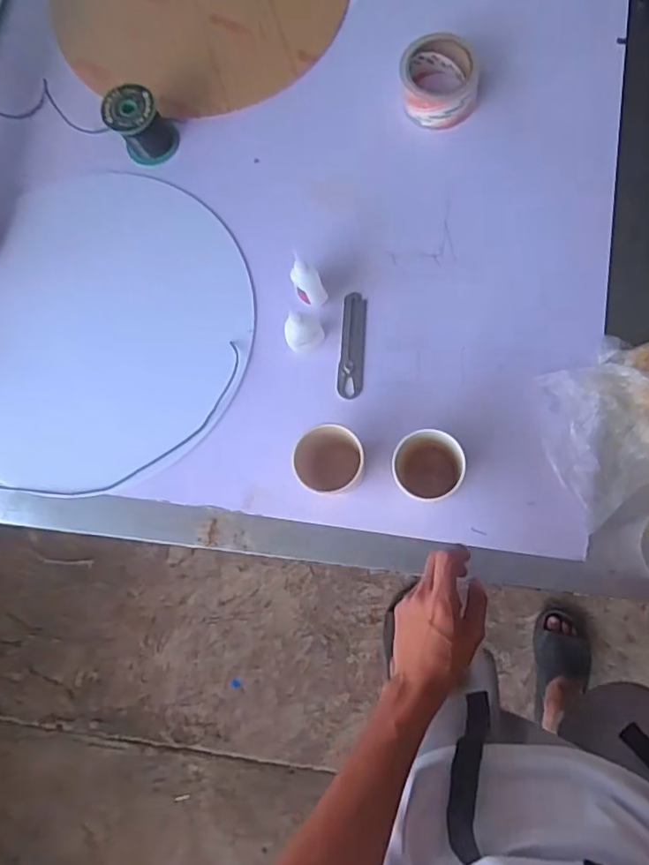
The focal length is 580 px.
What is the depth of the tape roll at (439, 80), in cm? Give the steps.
Endpoints: (439, 32), (439, 129)
Real span: about 12.3 cm
Apparent span = 129 - 32 = 97 px
Depth = focal length * real span / apparent span = 580 * 12.3 / 97 = 73.5 cm
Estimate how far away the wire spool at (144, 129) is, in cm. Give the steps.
Endpoints: (111, 88), (168, 160)
Real span: about 11.4 cm
Apparent span = sqrt((168 - 111)^2 + (160 - 88)^2) = 92 px
Depth = focal length * real span / apparent span = 580 * 11.4 / 92 = 71.9 cm
